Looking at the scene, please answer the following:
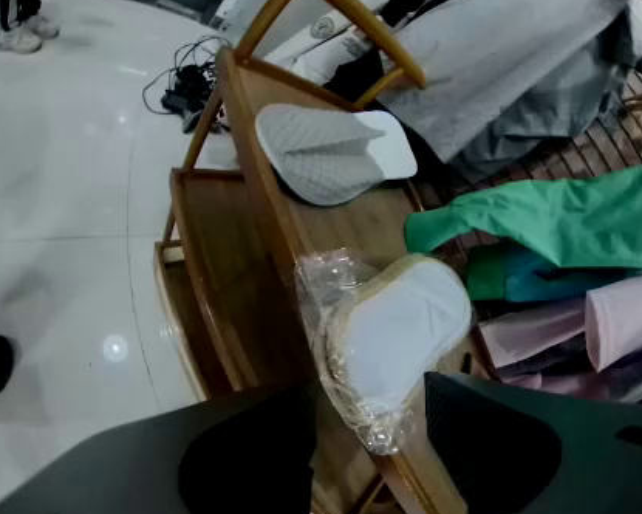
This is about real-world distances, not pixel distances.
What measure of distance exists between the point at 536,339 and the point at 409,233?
13.37 inches

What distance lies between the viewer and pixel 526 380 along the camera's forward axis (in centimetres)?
32.0

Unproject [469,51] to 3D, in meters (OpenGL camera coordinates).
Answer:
(0.245, 0.377, -0.280)

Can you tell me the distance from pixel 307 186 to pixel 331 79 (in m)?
0.54

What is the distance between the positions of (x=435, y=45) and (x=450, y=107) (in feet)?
0.42

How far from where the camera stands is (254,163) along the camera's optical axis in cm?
17.5

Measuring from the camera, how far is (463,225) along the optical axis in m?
0.25

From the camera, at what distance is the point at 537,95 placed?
0.938 ft

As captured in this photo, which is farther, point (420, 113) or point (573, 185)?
point (420, 113)

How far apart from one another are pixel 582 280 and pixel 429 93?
17.22 inches

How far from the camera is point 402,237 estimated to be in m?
0.31

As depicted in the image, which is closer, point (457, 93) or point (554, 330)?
point (554, 330)

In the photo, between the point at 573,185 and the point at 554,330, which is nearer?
the point at 573,185

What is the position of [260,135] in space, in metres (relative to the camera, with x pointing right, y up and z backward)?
(-0.051, 0.097, -0.179)

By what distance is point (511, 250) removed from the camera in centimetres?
28.4

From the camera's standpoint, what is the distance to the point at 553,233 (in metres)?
0.21

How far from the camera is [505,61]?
0.26m
